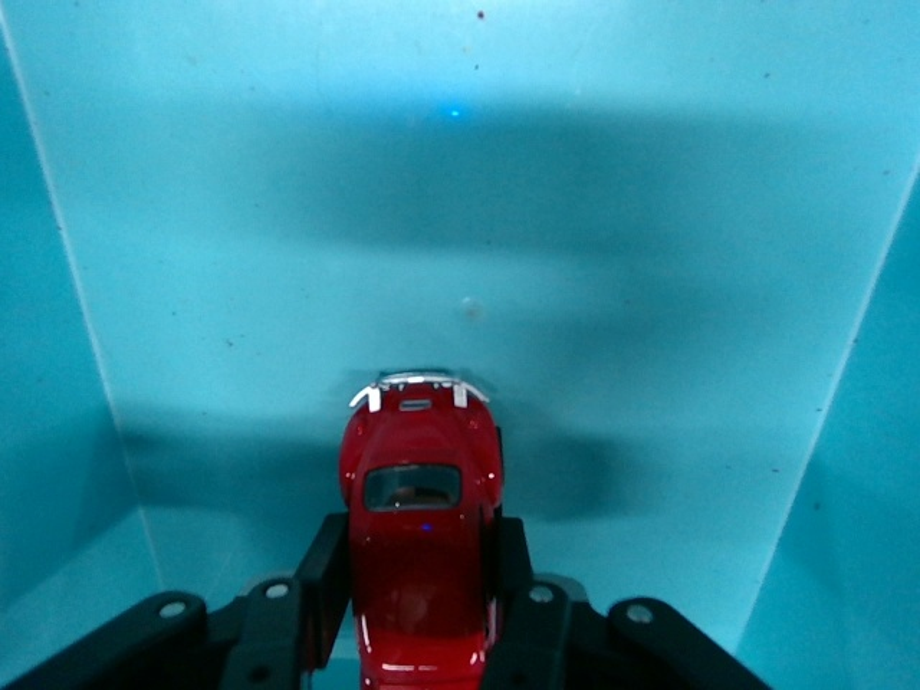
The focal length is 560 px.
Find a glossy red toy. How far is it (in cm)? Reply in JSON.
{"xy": [420, 463], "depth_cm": 14.4}
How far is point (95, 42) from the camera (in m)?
0.132
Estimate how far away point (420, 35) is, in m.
0.130
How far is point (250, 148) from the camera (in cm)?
13.9
